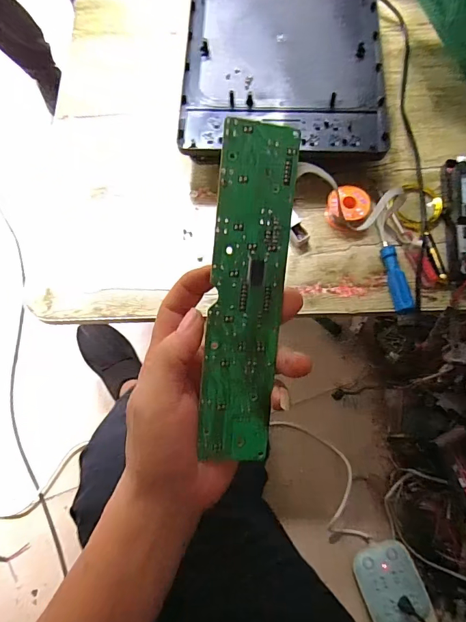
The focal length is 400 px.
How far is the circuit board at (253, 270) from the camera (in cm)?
24.8
